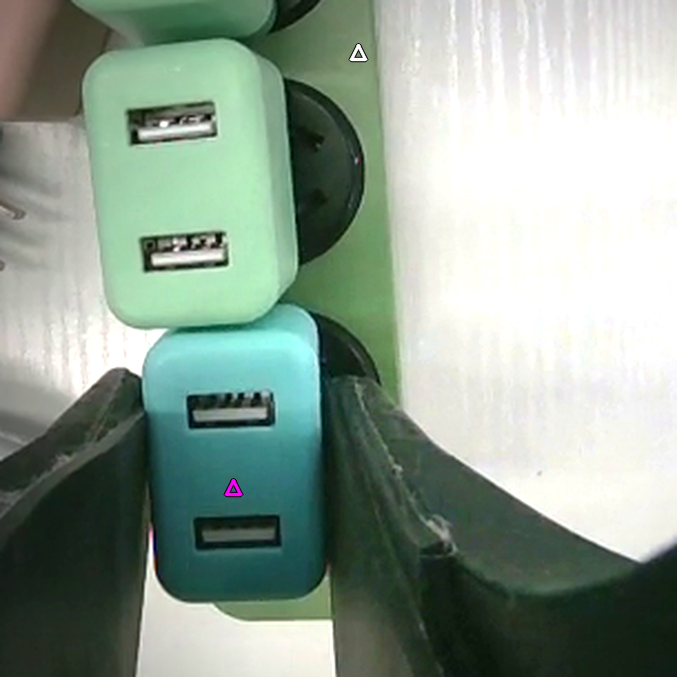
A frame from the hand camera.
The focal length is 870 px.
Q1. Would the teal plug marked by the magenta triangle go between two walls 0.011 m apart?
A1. no

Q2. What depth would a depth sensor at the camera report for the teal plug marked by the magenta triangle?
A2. Its depth is about 0.124 m.

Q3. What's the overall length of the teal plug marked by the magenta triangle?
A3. 0.040 m or so.

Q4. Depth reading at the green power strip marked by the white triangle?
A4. About 0.164 m from the camera.

